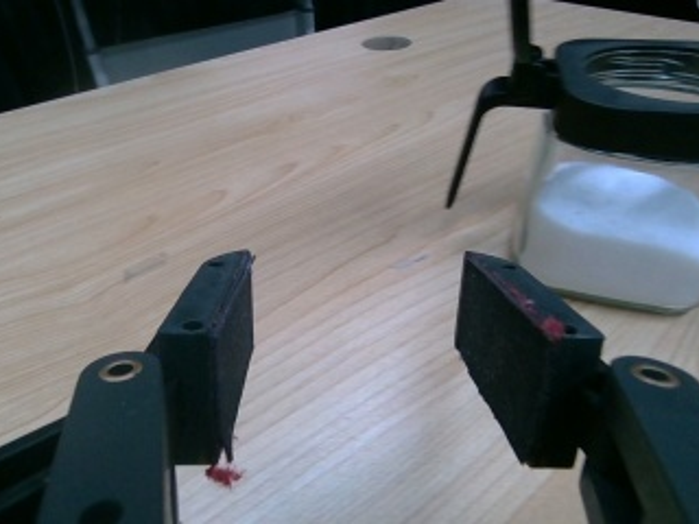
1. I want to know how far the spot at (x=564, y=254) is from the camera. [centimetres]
19.0 cm.
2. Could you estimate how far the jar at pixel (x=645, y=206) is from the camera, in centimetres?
17.3 cm.
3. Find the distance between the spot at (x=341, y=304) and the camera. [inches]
7.9 in.
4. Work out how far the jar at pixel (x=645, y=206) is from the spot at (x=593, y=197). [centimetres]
1.7 cm.
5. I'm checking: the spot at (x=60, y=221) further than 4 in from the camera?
Yes.
